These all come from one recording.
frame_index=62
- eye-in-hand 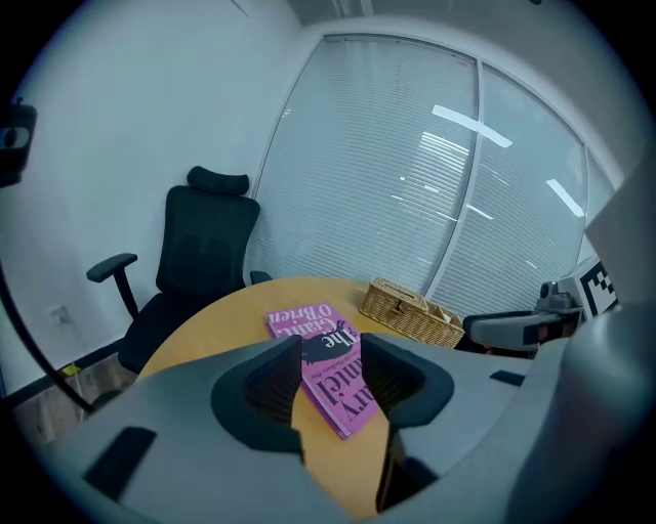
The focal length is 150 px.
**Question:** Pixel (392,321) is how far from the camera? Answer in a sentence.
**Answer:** Pixel (392,321) appears at a camera distance of 0.392 m.

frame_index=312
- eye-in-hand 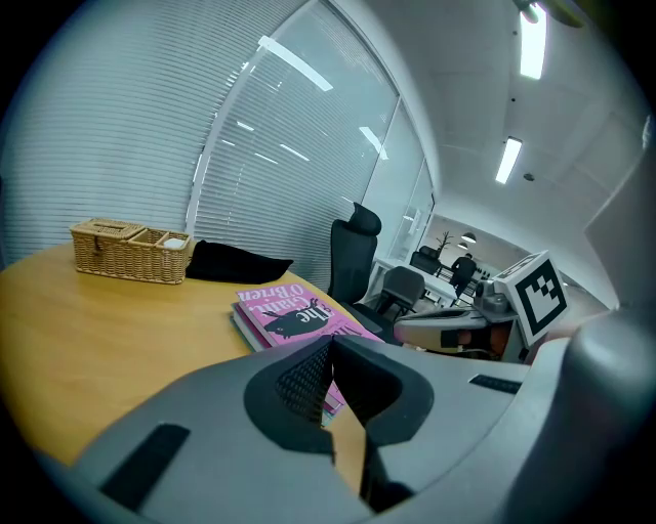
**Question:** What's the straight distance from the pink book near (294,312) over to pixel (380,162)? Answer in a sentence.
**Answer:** Measured in 3D, the distance from the pink book near (294,312) to pixel (380,162) is 1.436 m.

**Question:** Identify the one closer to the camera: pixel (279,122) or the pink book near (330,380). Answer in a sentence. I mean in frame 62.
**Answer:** Comparing pixel (279,122) and the pink book near (330,380), the smaller distance from the camera belongs to the pink book near (330,380).

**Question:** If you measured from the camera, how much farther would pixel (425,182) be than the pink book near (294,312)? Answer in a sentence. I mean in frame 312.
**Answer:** Pixel (425,182) is farther from the camera than the pink book near (294,312) by 1.982 m.

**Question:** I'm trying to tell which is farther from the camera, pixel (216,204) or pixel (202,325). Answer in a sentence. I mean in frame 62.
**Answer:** Out of pixel (216,204) and pixel (202,325), the one further from the camera is pixel (216,204).

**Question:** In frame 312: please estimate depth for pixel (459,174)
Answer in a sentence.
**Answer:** Measured from the camera, pixel (459,174) is 2.385 m away.

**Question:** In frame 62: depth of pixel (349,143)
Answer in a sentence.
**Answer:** The camera is separated from pixel (349,143) by 0.629 m.

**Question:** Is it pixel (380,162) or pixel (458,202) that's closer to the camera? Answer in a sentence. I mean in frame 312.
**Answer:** Comparing pixel (380,162) and pixel (458,202), the smaller distance from the camera belongs to pixel (380,162).

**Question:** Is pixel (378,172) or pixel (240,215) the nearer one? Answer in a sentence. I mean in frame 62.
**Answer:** When pixel (378,172) and pixel (240,215) are compared by distance to the camera, the closer is pixel (378,172).

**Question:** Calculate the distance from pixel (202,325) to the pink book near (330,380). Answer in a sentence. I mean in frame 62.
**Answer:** From pixel (202,325) to the pink book near (330,380) it is 0.234 m.

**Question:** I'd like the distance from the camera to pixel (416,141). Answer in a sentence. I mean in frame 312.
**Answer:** The distance between the camera and pixel (416,141) comes out to 1.522 m.

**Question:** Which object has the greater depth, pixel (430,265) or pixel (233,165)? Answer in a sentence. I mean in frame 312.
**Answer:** Checking pixel (430,265) against pixel (233,165), the farther from the camera turns out to be pixel (430,265).

